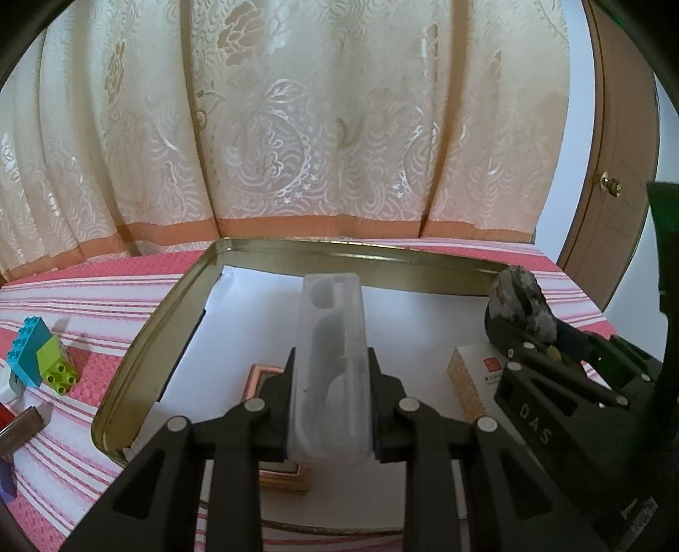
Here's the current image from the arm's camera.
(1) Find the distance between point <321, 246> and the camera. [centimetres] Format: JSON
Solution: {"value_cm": 22.4}
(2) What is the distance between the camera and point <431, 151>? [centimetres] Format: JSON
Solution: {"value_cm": 26.7}
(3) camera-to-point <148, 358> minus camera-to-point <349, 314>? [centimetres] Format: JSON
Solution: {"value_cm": 3.2}
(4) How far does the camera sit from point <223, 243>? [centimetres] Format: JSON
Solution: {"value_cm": 21.4}
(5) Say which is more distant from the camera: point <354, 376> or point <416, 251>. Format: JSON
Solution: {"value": "point <416, 251>"}
